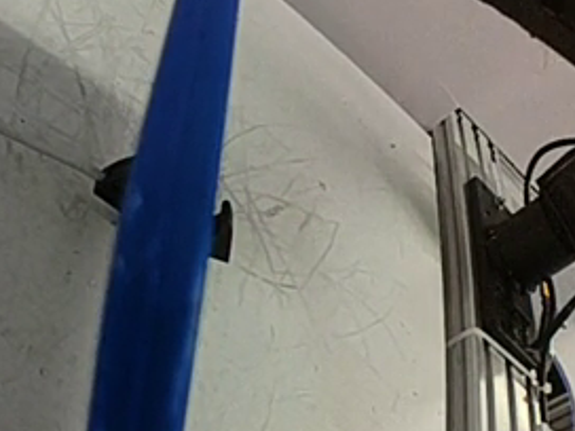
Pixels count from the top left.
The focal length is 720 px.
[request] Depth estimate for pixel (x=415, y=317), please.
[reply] 48.8 centimetres
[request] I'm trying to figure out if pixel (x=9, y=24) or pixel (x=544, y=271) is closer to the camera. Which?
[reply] Pixel (x=9, y=24)
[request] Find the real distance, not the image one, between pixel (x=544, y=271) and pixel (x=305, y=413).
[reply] 30.8 centimetres
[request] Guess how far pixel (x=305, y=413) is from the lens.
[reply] 35.4 centimetres
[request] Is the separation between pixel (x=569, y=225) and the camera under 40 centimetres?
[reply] No
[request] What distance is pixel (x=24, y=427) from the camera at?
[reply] 23.7 centimetres
